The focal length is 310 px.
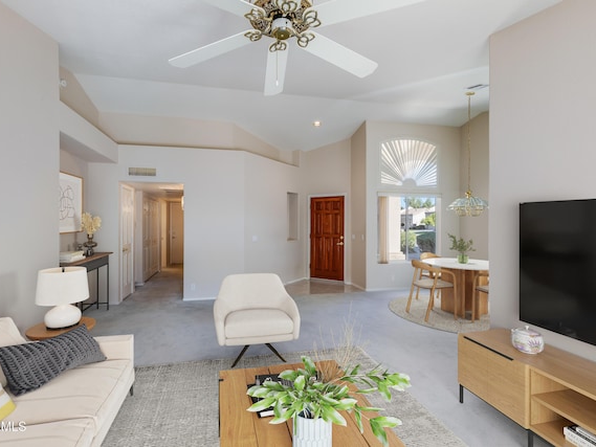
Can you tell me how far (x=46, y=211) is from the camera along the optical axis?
9.84ft

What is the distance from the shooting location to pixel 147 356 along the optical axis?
10.1 ft

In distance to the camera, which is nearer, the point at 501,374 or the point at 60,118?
the point at 501,374

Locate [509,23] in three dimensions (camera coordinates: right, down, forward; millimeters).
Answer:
(1786, -1695, 2701)

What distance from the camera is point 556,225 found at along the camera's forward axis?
217 cm

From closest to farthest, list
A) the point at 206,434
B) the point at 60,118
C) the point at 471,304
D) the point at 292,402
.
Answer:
the point at 292,402 → the point at 206,434 → the point at 60,118 → the point at 471,304

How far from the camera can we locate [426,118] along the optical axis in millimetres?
6167

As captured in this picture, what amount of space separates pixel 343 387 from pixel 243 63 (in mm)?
3541

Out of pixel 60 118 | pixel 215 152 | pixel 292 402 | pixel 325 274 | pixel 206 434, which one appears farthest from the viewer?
pixel 325 274

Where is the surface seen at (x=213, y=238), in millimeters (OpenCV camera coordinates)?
(-1495, 258, 5361)

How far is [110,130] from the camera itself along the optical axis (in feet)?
16.7

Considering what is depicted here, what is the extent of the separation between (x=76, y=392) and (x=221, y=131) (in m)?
4.67

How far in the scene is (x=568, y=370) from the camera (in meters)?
1.93

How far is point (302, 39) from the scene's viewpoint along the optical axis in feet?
6.74

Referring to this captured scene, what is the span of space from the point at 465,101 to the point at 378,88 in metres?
1.87

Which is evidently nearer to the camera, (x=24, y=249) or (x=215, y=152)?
(x=24, y=249)

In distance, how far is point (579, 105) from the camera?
2210 mm

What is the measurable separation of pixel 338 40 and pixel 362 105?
2.40 m

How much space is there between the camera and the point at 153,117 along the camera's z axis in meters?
5.28

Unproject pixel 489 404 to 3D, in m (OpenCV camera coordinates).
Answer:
(1.34, 1.27, 2.23)

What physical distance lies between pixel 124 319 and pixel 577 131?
5.19m

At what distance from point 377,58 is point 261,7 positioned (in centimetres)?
217
